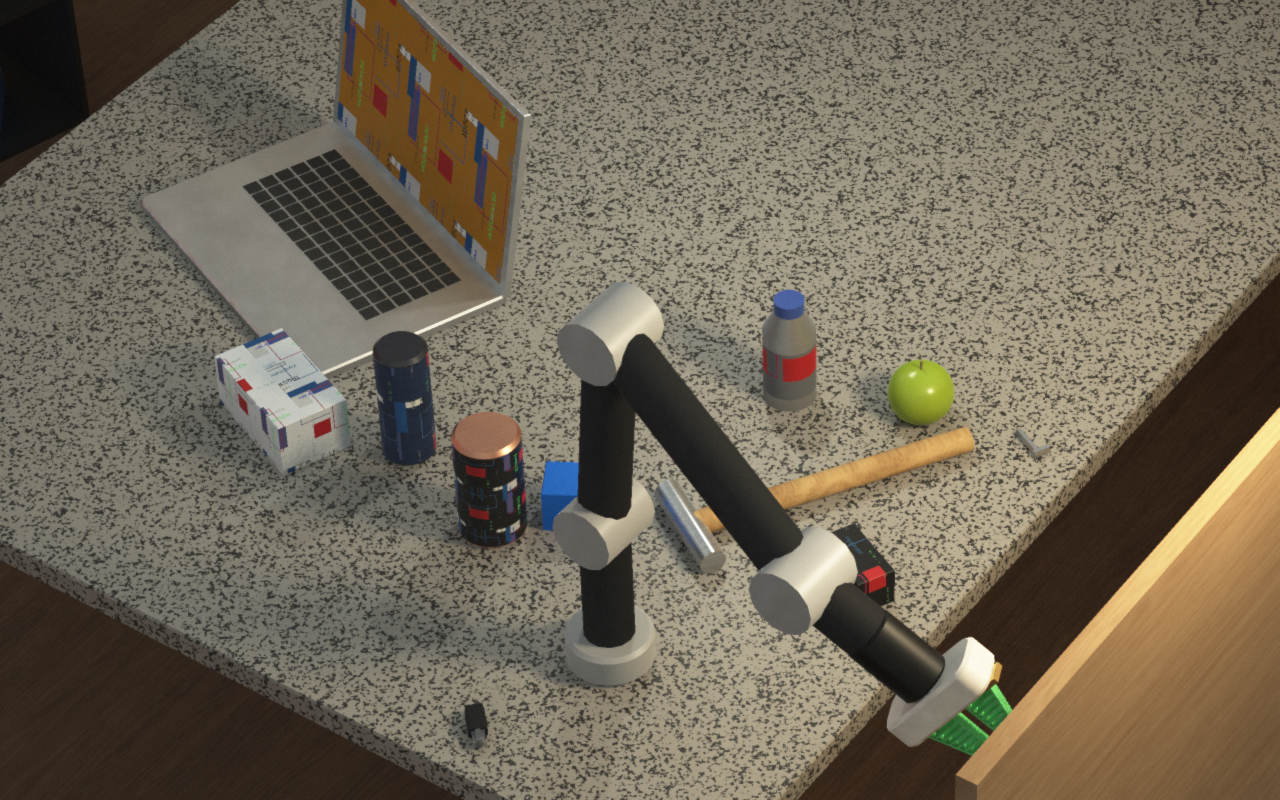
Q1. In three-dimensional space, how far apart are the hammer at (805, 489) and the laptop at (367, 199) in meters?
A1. 0.65

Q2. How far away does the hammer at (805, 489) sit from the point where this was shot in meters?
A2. 3.91

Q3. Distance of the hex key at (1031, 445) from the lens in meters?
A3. 3.97

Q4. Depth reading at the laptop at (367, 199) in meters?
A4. 4.28

